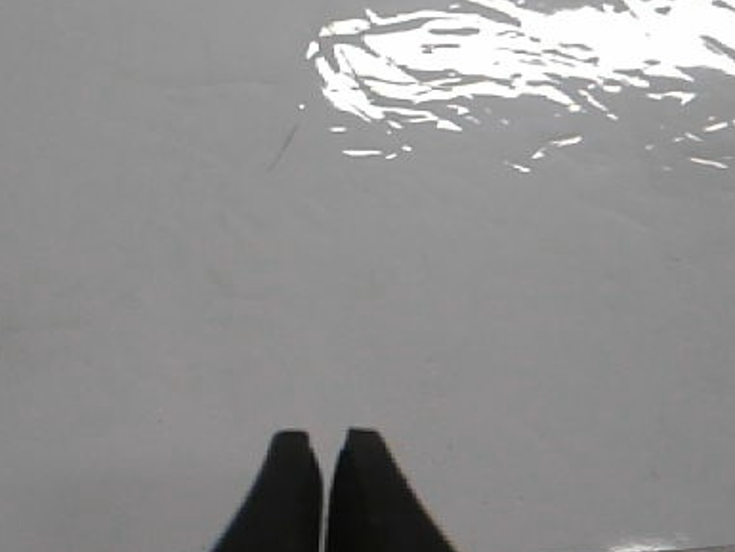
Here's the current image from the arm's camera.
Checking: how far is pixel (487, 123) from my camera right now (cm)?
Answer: 29.2 centimetres
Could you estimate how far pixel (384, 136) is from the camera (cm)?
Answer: 28.9 centimetres
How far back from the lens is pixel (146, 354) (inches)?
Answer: 10.5 inches
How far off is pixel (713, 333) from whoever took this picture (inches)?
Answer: 10.9 inches
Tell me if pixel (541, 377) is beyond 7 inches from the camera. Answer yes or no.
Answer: Yes
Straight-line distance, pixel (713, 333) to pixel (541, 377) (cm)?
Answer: 5.2 centimetres
